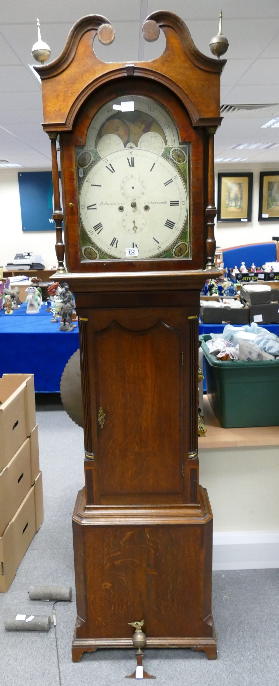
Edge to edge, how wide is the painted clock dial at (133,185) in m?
0.34
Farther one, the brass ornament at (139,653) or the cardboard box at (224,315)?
cardboard box
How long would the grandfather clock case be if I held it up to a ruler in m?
2.04
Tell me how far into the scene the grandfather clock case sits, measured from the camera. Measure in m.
2.08
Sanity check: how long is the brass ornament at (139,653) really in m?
0.21
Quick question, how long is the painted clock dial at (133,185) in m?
0.50
